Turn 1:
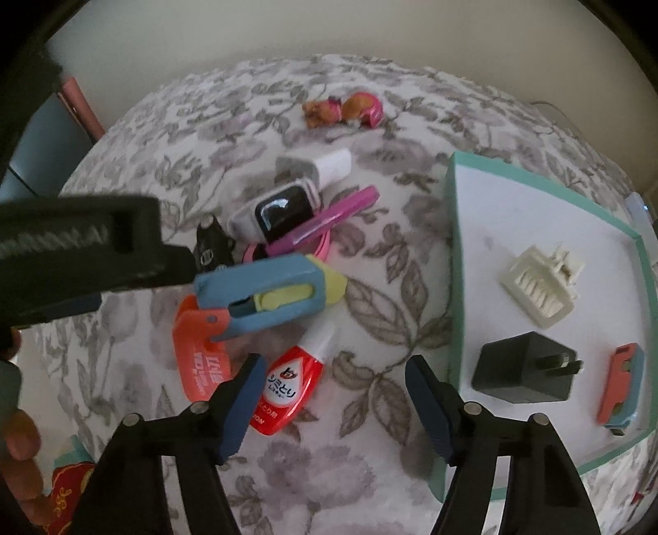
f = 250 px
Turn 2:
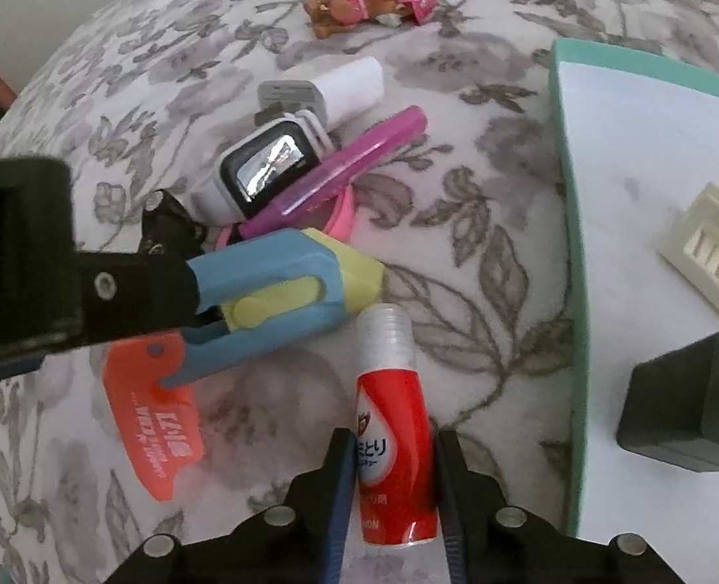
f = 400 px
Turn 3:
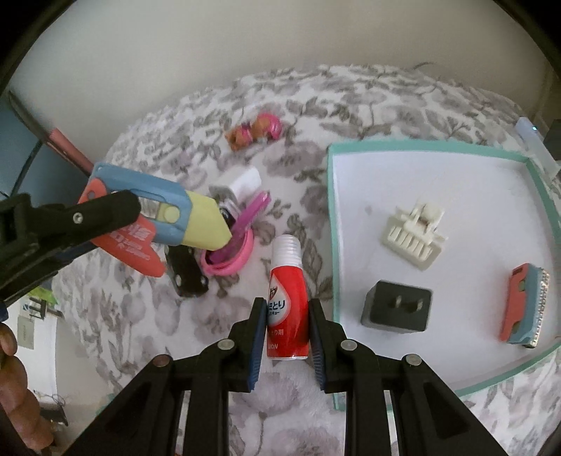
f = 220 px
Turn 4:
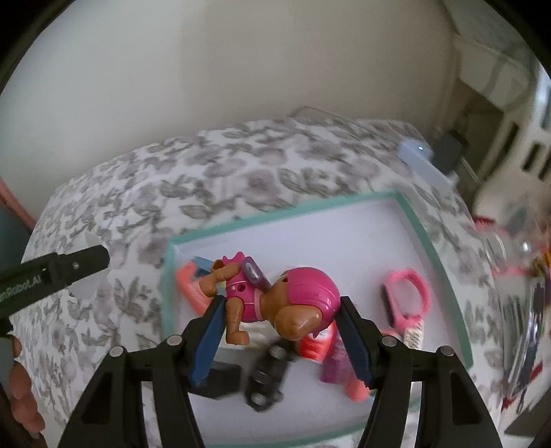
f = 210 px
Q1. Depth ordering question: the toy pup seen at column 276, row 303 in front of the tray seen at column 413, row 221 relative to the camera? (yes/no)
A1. yes

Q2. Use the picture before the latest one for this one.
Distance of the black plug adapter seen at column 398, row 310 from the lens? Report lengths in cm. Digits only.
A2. 11.0

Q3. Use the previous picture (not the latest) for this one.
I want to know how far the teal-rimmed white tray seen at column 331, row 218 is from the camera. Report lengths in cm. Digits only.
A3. 16.9

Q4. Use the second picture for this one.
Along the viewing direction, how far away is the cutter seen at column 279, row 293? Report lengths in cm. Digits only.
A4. 12.5

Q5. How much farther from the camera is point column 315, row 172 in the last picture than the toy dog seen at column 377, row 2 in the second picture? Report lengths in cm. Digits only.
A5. 10.7

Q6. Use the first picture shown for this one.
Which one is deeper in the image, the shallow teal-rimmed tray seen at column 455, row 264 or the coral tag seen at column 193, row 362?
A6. shallow teal-rimmed tray

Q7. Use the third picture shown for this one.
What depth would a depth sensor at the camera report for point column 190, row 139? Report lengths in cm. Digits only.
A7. 34.2

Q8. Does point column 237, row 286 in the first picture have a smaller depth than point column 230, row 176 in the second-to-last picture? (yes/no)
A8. yes

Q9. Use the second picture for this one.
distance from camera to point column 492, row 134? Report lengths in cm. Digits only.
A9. 16.3

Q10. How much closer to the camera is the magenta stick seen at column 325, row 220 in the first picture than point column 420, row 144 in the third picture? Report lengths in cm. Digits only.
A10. 2.7

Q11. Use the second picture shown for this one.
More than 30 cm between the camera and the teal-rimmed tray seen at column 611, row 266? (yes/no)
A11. no

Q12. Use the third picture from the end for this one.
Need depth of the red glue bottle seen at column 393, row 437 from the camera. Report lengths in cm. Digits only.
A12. 10.5

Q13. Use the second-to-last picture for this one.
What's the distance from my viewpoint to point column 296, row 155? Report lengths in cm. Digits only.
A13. 24.4

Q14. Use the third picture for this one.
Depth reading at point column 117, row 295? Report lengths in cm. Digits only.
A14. 25.5

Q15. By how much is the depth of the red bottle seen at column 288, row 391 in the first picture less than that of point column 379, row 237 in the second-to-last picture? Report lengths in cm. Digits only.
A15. 5.7

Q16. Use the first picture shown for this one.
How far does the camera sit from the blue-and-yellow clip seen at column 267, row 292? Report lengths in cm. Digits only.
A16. 12.7

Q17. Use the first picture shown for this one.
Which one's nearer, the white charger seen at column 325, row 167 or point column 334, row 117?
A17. white charger seen at column 325, row 167

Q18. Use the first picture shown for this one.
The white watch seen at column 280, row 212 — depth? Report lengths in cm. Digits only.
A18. 14.7

